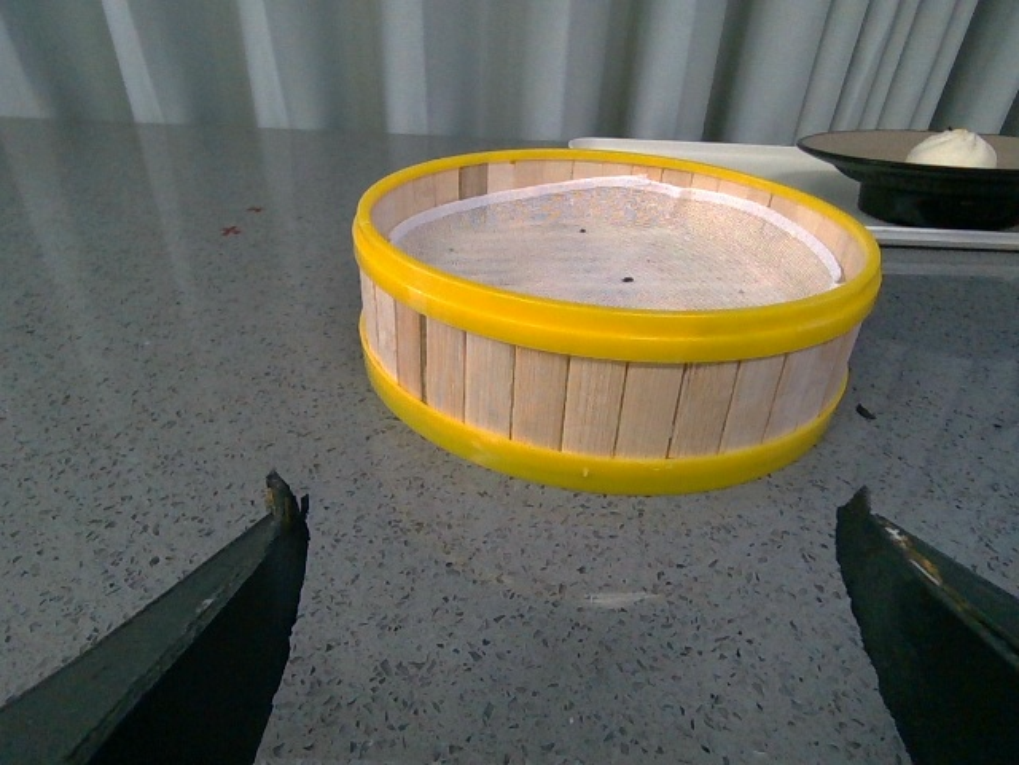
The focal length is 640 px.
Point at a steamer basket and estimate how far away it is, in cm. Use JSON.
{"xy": [585, 397], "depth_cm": 19.9}
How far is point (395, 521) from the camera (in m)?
0.20
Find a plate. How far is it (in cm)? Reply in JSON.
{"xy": [903, 192], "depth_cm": 45.3}
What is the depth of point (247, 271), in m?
0.36
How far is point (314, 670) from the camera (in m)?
0.16
